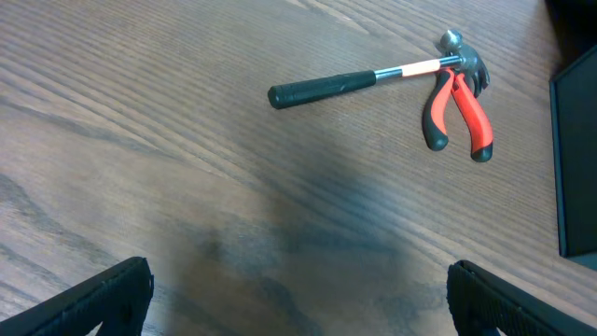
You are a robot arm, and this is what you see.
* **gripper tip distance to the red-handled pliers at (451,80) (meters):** 0.220
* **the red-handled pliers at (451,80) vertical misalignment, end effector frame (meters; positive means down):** -0.029
